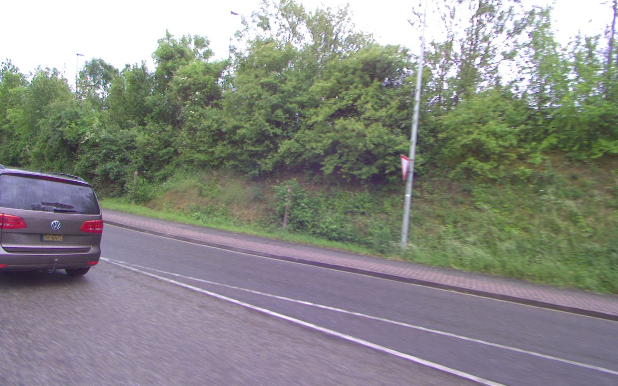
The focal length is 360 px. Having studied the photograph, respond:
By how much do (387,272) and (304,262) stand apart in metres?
2.23

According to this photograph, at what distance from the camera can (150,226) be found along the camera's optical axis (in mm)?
13632

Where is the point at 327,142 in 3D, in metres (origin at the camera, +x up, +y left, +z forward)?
(1.86, -0.73, 14.28)

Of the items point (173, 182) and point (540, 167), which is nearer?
point (540, 167)

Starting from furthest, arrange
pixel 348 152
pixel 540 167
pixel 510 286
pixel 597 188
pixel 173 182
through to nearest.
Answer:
pixel 173 182
pixel 348 152
pixel 540 167
pixel 597 188
pixel 510 286

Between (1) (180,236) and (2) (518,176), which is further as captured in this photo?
(2) (518,176)

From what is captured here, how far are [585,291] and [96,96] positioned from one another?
32.3 metres

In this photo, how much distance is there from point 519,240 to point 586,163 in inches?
146

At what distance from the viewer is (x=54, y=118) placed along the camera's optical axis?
851 inches

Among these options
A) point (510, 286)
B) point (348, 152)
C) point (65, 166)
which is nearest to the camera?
point (510, 286)

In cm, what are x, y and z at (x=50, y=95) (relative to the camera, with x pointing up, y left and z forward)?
(652, 1800, 2573)

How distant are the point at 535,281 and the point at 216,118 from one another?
14.7 metres

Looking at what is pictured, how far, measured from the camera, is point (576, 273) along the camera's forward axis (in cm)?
1013

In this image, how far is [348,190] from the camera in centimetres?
1482

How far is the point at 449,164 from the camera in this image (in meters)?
13.9

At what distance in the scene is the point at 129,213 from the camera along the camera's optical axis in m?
17.7

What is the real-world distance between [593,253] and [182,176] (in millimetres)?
17484

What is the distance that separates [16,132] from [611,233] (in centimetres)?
4000

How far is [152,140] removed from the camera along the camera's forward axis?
67.7ft

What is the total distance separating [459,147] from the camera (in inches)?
488

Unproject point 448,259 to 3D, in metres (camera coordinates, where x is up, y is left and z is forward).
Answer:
(-2.02, -4.40, 11.38)

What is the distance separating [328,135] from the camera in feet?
46.9

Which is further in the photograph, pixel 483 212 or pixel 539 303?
pixel 483 212
